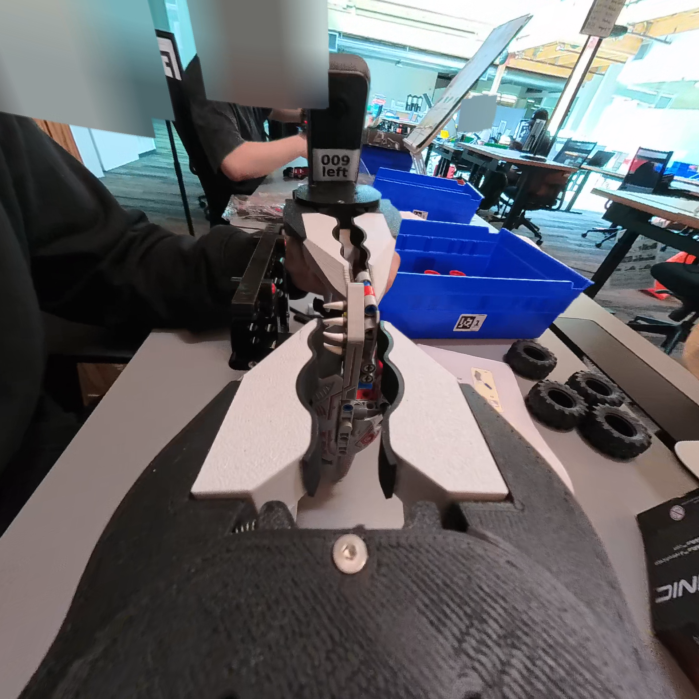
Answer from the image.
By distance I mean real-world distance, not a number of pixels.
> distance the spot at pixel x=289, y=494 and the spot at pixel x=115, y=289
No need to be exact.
14 inches
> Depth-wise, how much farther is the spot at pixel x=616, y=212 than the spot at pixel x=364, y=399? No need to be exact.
60 inches
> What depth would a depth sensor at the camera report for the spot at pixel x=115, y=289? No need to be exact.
13 inches
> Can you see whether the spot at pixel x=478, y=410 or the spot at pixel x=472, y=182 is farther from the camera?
The spot at pixel x=472, y=182
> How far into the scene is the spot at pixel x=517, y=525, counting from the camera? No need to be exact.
2 inches
